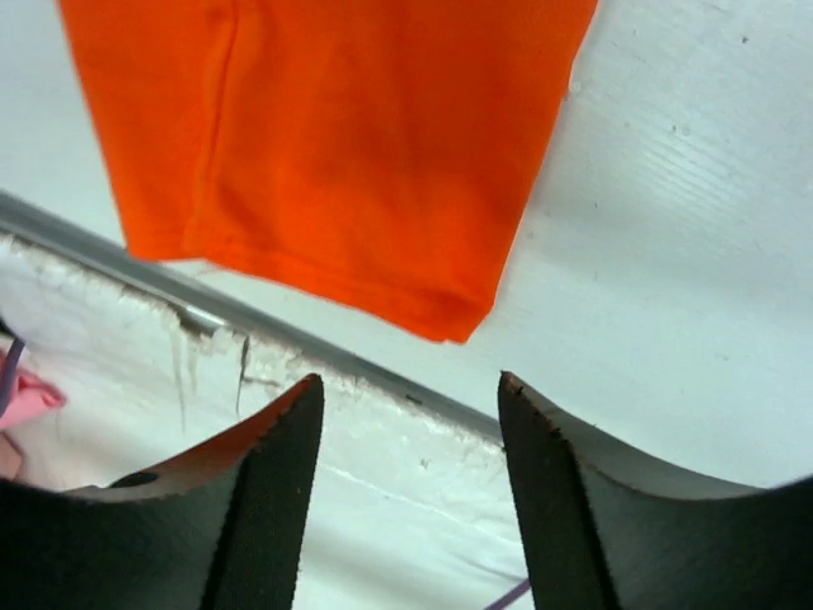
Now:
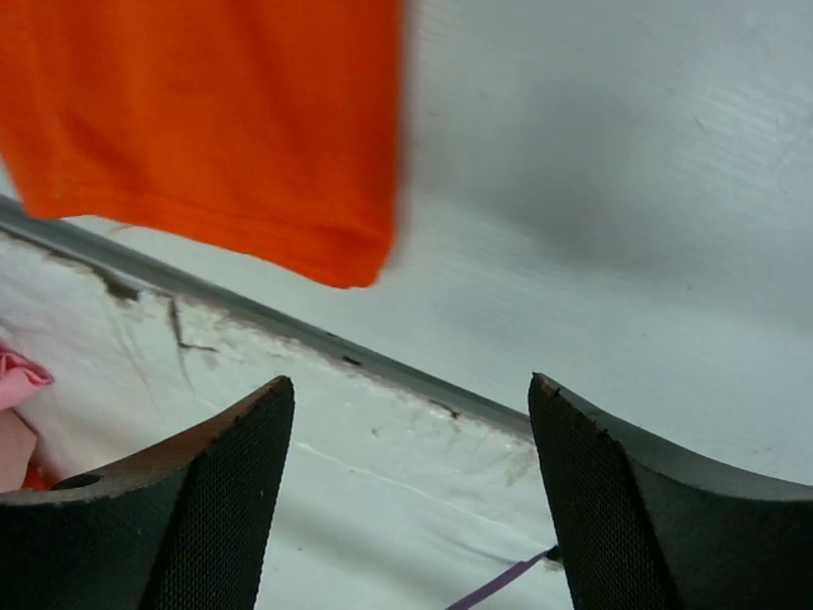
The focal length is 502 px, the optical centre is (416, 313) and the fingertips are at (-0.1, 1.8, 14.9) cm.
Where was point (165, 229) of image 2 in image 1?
[284, 282]
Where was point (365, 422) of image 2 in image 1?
[416, 454]
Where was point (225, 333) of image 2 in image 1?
[295, 371]
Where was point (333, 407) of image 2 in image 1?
[388, 440]
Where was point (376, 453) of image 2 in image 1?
[418, 481]
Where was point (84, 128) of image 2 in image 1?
[232, 195]
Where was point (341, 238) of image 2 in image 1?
[446, 301]
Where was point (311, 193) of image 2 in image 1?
[427, 261]
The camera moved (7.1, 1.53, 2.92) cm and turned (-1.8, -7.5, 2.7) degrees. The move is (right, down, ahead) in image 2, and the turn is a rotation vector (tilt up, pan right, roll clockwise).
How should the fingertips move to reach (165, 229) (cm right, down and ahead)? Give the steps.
In image 1: (284, 282)
Lens distortion: small
Corrected for the turn = (284, 282) rotated by (1.8, 7.5, -2.7) degrees = (350, 272)
Parallax in x = 350 − 165 = 185 px
Pixels from centre = 350 − 416 = -66 px
Depth = (focal length × move right − pixels from centre × move ahead) ÷ parallax = (502 × 7.1 − (-66) × 2.92) ÷ 185 = (3564.2 − (-192.72)) ÷ 185 = 3756.92 ÷ 185 = 20.3 cm
Right of the camera ≈ -10.3 cm
Down from the camera ≈ -3.4 cm
From the fingertips = (right, down, depth) − fingertips = (-10.3, -3.4, 20.3) − (-0.1, 1.8, 14.9) = (-10.2, -5.2, 5.4) cm
Between the fingers? no
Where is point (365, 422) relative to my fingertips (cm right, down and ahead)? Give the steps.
In image 1: (416, 454)
Lens distortion: small
Corrected for the turn = (416, 454) rotated by (1.8, 7.5, -2.7) degrees = (488, 437)
Parallax in x = 488 − 365 = 123 px
Pixels from centre = 488 − 416 = 72 px
Depth = (focal length × move right − pixels from centre × move ahead) ÷ parallax = (502 × 7.1 − 72 × 2.92) ÷ 123 = (3564.2 − 210.24) ÷ 123 = 3353.96 ÷ 123 = 27.3 cm
Right of the camera = (x − centre x) × depth ÷ focal length = (365 − 416) × 27.3 ÷ 502 = -2.8 cm
Down from the camera = (y − centre y) × depth ÷ focal length = (422 − 313) × 27.3 ÷ 502 = 5.9 cm
From the fingertips = (right, down, depth) − fingertips = (-2.8, 5.9, 27.3) − (-0.1, 1.8, 14.9) = (-2.7, 4.1, 12.4) cm
Between the fingers? no
